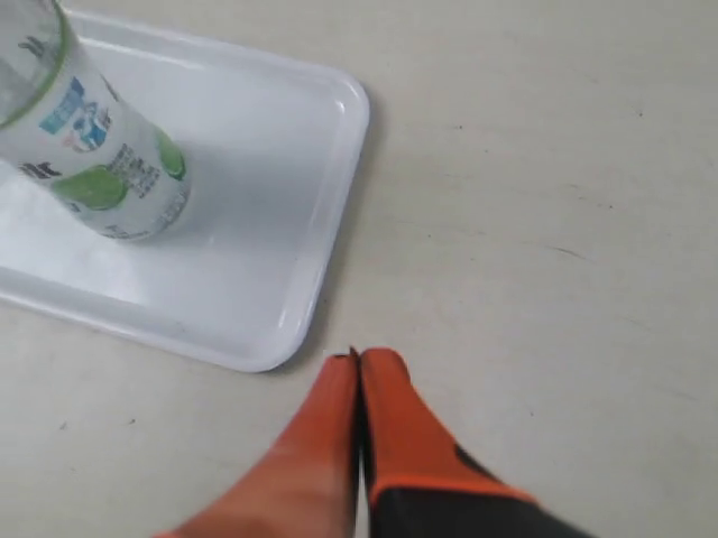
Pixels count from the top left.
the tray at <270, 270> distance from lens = 324 mm
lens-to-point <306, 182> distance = 336 mm
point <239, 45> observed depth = 368 mm
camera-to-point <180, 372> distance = 314 mm
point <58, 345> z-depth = 321 mm
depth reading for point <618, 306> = 314 mm
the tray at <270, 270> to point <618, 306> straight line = 199 mm
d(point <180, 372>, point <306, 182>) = 132 mm
